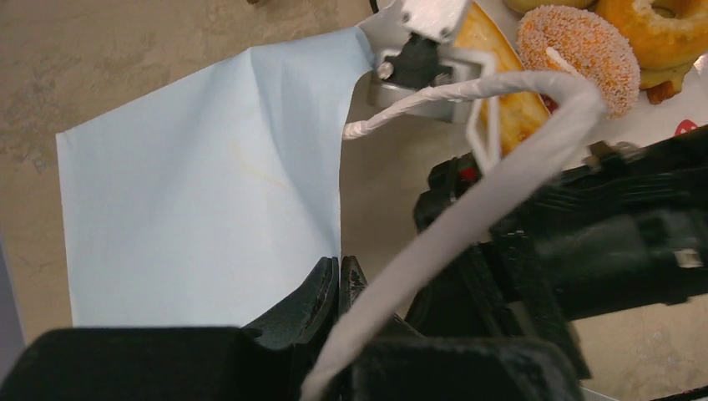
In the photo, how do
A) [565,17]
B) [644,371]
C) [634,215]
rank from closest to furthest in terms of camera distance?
[634,215] < [565,17] < [644,371]

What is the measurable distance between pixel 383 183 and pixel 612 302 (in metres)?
0.233

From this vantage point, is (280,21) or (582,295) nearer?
(582,295)

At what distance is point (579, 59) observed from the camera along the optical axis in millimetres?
273

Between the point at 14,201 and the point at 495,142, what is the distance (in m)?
0.466

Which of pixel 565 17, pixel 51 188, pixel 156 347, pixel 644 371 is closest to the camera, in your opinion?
pixel 156 347

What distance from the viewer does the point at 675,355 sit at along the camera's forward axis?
0.325 metres

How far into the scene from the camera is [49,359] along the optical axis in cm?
3.1

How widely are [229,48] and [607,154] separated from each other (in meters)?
0.347

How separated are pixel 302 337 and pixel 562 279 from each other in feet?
0.334

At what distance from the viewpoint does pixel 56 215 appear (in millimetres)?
361

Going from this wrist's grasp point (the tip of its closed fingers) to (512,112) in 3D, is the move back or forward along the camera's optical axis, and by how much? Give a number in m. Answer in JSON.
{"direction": "forward", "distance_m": 0.148}

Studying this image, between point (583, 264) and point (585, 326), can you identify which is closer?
point (583, 264)

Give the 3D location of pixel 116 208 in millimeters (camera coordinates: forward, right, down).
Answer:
(324, -221, 4)

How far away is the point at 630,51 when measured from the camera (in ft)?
0.890

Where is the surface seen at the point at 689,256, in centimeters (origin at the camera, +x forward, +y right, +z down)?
(11.4, 10.5, 1.7)

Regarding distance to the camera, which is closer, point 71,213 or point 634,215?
point 634,215

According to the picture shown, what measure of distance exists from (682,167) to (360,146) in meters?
0.256

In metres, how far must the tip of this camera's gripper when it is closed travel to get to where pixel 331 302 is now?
0.054

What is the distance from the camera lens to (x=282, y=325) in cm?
7.8

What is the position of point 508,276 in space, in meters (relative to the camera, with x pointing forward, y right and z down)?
(0.129, 0.054, 0.026)

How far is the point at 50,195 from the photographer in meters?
0.362

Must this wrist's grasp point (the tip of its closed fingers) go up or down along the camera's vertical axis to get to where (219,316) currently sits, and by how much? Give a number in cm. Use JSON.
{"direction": "down", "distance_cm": 6.1}

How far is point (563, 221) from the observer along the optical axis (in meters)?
0.128

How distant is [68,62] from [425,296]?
1.428 ft

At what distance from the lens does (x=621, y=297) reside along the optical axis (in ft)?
0.413

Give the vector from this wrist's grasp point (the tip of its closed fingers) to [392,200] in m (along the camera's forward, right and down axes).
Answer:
(0.195, 0.039, -0.028)
